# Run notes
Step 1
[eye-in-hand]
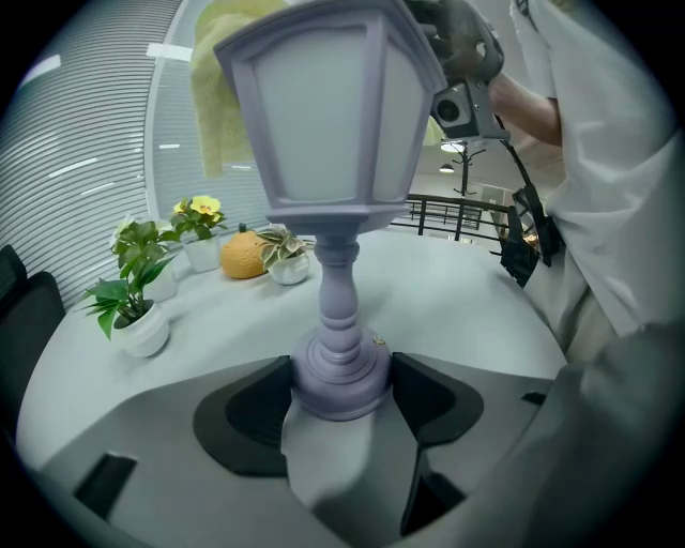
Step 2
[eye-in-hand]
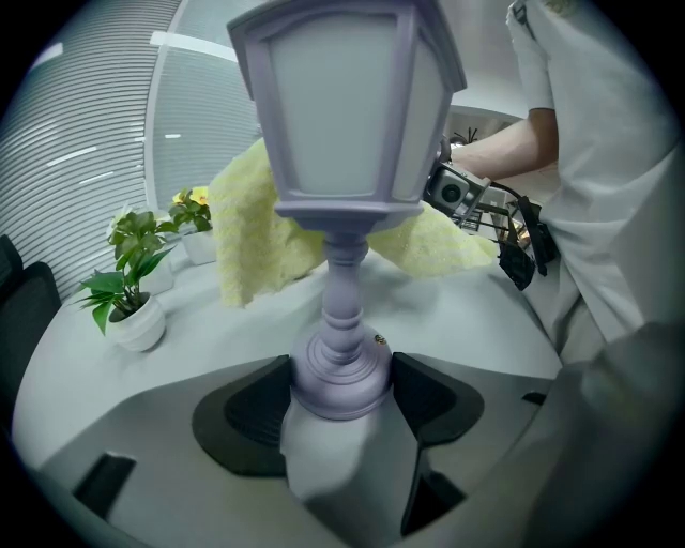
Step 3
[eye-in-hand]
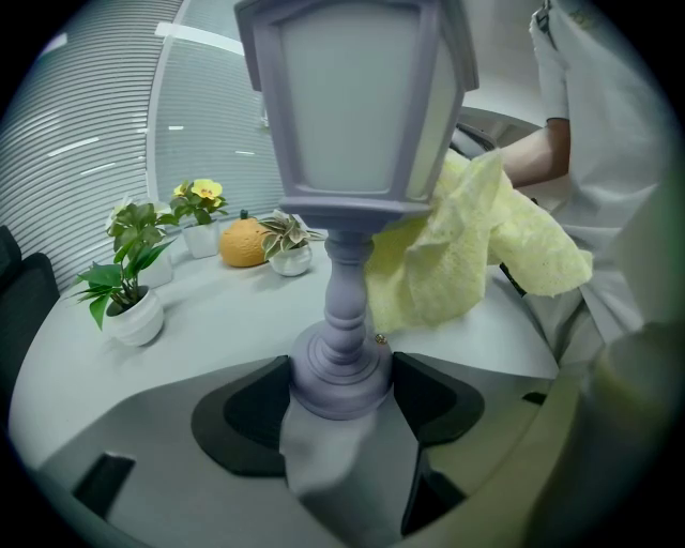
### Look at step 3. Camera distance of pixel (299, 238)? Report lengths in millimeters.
Looks like 186 mm.

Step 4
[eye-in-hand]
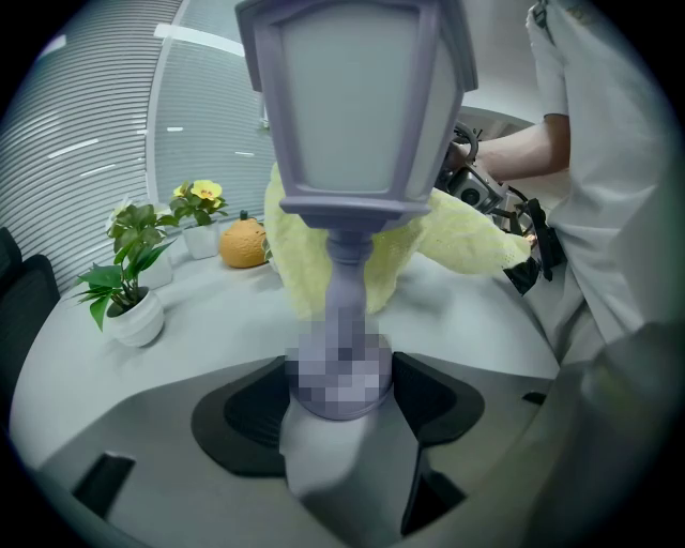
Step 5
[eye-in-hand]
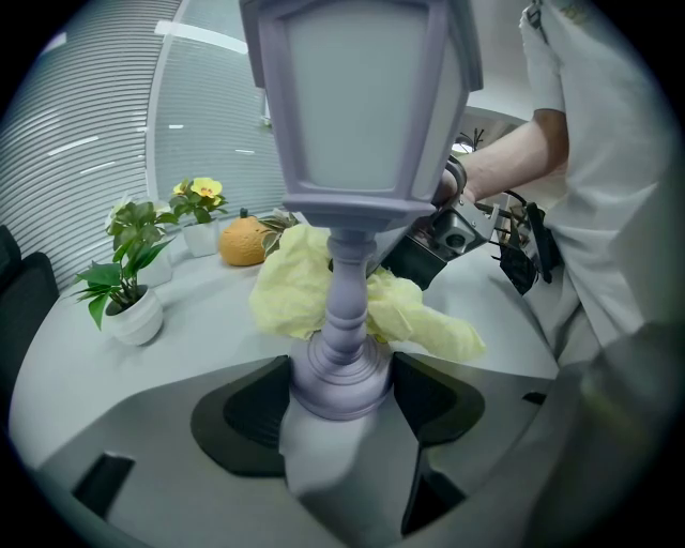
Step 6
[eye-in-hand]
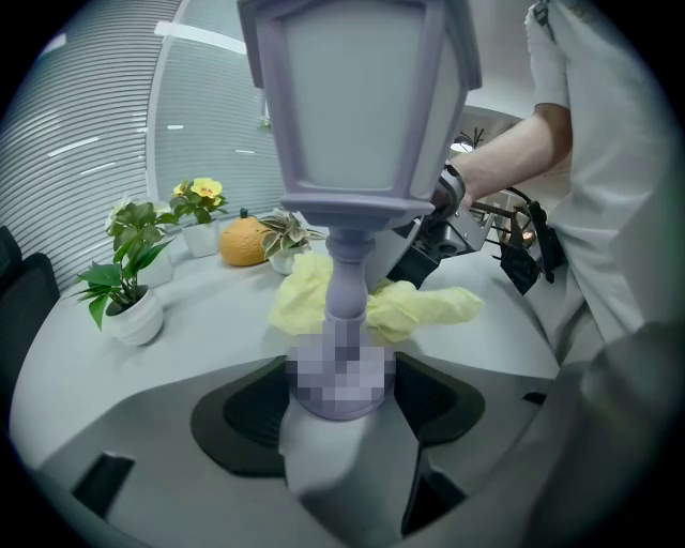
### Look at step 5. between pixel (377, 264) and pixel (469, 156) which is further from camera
pixel (469, 156)

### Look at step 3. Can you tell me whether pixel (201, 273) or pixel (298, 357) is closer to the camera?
Pixel (298, 357) is nearer the lens.

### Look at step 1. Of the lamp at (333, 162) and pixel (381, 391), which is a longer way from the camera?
Pixel (381, 391) is the farther one.

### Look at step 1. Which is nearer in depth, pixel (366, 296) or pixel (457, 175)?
Looks like pixel (366, 296).

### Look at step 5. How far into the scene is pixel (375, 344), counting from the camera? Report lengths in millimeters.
Looks like 110 mm.

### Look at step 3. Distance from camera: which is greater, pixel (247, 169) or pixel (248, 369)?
Farther: pixel (247, 169)

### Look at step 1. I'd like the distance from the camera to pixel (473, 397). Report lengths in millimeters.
Pixel (473, 397) sits about 38 mm away.

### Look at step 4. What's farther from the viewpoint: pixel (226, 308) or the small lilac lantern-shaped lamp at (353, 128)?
Farther: pixel (226, 308)

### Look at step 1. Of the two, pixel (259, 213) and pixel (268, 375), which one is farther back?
Pixel (259, 213) is the more distant one.

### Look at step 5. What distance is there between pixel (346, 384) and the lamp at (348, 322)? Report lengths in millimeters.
44 mm or so.

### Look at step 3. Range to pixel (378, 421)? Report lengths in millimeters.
Roughly 77 mm from the viewpoint.

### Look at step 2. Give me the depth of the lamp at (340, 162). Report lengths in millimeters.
32 mm, roughly.

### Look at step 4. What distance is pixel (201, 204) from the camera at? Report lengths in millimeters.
Somewhere near 223 mm.

